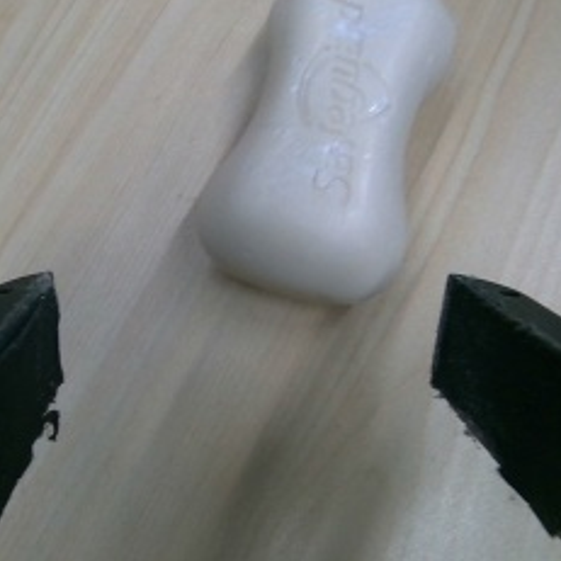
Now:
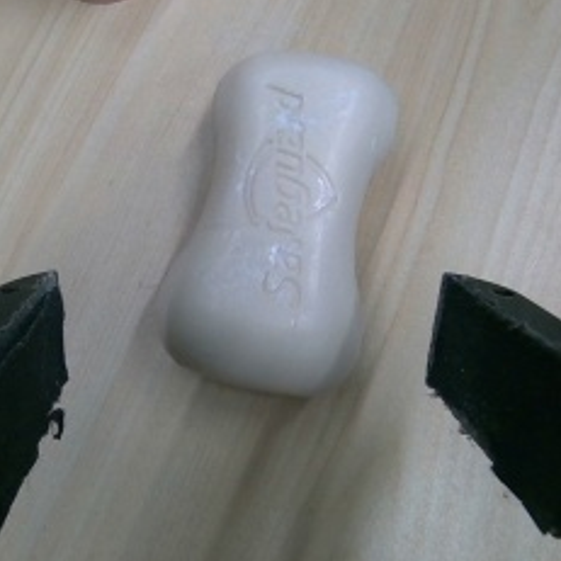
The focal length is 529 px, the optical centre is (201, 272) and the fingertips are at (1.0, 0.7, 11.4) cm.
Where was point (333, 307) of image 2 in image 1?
[382, 209]
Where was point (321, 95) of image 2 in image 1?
[383, 7]
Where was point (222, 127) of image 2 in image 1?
[278, 37]
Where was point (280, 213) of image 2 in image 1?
[334, 115]
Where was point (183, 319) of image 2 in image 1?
[227, 210]
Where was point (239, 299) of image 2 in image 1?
[287, 194]
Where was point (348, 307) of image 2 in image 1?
[395, 214]
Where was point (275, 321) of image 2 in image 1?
[323, 218]
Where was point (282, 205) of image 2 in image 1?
[336, 108]
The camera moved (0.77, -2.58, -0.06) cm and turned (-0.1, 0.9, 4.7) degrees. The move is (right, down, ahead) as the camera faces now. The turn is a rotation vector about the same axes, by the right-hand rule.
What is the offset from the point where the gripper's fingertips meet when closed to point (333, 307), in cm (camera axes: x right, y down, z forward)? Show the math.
In image 1: (382, 209)
Lens distortion: small
Corrected for the turn = (382, 209) rotated by (0.1, -0.9, -4.7) degrees = (367, 194)
Disparity in y = 194 - 307 = -113 px
Pixels from centre = 194 - 272 = -78 px
Depth = (focal length × move down - pixels from centre × move ahead) / disparity = (529 × (-2.58) - (-78) × (-0.06)) / (-113) = (-1364.82 - 4.68) / (-113) = -1369.5 / (-113) = 12.1 cm
Right of the camera = (x - centre x) × depth / focal length = (333 - 201) × 12.1 / 529 = 3.0 cm
Down from the camera = (y - centre y) × depth / focal length = (307 - 272) × 12.1 / 529 = 0.8 cm
From the fingertips = (right, down, depth) - fingertips = (3.0, 0.8, 12.1) - (1.0, 0.7, 11.4) = (2.0, 0.1, 0.7) cm
Is that point where the fingertips would close? maybe
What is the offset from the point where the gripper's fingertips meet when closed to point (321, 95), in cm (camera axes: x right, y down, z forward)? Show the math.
In image 1: (383, 7)
Lens distortion: small
Corrected for the turn = (383, 7) rotated by (0.1, -0.9, -4.7) degrees = (352, -6)
Disparity in y = -6 - 95 = -101 px
Pixels from centre = -6 - 272 = -278 px
Depth = (focal length × move down - pixels from centre × move ahead) / disparity = (529 × (-2.58) - (-278) × (-0.06)) / (-101) = (-1364.82 - 16.68) / (-101) = -1381.5 / (-101) = 13.7 cm
Right of the camera = (x - centre x) × depth / focal length = (321 - 201) × 13.7 / 529 = 3.1 cm
Down from the camera = (y - centre y) × depth / focal length = (95 - 272) × 13.7 / 529 = -4.6 cm
From the fingertips = (right, down, depth) - fingertips = (3.1, -4.6, 13.7) - (1.0, 0.7, 11.4) = (2.1, -5.3, 2.3) cm
Is that point where the fingertips would close? no
